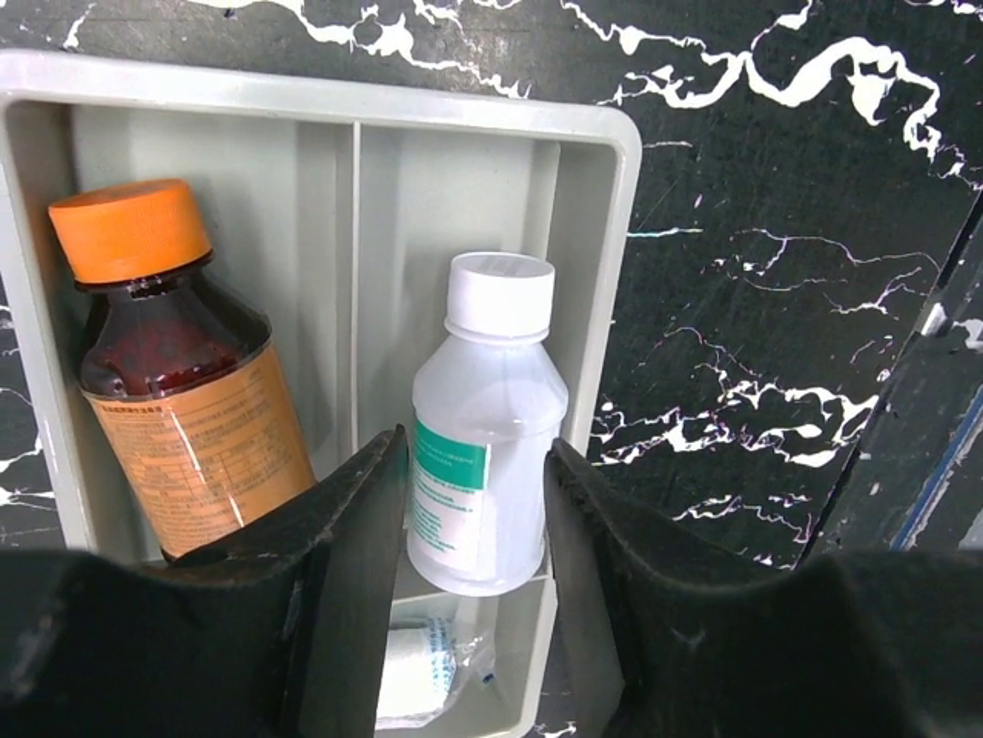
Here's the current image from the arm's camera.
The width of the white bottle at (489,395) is 4.0 cm.
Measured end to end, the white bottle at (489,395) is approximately 10.4 cm.
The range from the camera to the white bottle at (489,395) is 16.2 cm.
